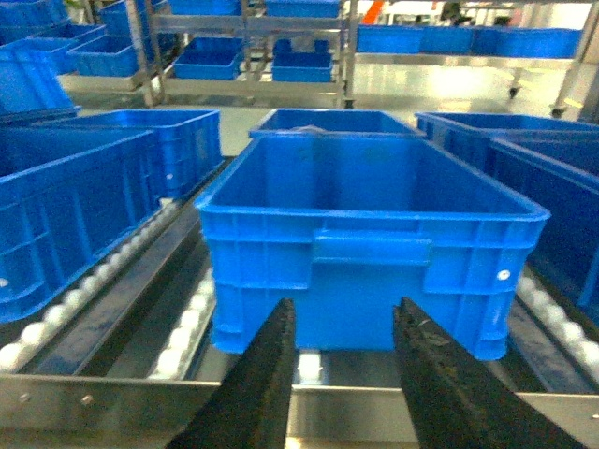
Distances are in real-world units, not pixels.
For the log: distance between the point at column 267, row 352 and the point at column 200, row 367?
~14.6 in

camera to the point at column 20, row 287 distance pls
~17.1 in

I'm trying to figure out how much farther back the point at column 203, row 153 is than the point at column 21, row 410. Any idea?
~25.1 in

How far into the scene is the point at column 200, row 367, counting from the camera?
~16.0 in

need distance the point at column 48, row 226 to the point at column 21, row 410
~8.7 in

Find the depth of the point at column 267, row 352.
~3.0 in

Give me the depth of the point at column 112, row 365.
~15.8 in

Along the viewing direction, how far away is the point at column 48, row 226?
~18.3 in

